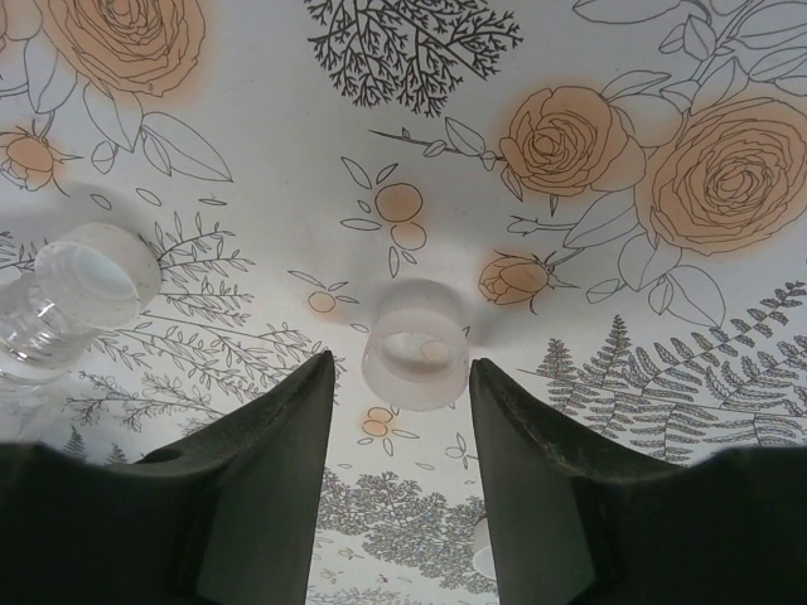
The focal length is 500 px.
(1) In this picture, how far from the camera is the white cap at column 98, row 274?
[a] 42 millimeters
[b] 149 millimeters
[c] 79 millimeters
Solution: [b] 149 millimeters
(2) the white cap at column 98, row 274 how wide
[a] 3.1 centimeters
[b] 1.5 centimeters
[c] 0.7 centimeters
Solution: [a] 3.1 centimeters
